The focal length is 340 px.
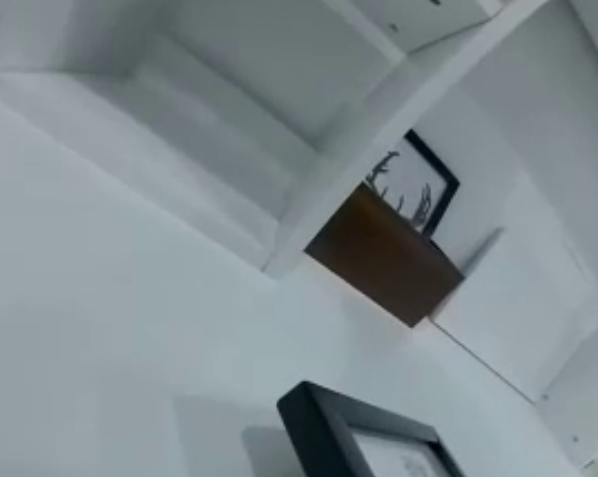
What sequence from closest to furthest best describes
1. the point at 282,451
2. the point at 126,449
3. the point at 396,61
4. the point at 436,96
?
1. the point at 126,449
2. the point at 282,451
3. the point at 436,96
4. the point at 396,61

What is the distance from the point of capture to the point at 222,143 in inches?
16.66

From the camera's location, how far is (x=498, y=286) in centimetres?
51.2

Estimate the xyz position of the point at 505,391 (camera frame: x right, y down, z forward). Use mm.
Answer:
(374, 271, 493)

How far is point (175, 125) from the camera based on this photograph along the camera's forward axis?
1.222 feet

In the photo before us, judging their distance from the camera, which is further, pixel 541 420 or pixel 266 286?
pixel 541 420

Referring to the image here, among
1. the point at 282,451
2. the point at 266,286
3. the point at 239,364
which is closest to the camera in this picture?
the point at 282,451

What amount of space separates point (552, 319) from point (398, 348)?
466mm

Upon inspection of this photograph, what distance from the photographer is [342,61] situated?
42.9 centimetres

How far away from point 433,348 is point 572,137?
0.419 meters

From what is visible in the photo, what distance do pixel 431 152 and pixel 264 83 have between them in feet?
0.792

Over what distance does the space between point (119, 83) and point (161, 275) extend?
30.2 centimetres

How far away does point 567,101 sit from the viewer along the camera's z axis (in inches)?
16.73

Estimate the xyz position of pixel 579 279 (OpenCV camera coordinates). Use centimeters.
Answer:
(55.1, 5.5, 52.4)

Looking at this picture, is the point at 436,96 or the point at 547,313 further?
the point at 547,313

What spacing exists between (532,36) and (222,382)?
570mm

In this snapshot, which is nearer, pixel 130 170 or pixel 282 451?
pixel 282 451

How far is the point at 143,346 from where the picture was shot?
0.138 meters

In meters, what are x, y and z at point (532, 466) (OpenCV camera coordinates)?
(0.284, 0.279, 0.287)

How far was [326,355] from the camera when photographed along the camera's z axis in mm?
222

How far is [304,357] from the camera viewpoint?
8.04 inches

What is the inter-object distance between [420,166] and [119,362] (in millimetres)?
441

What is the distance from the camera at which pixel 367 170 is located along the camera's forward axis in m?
0.236
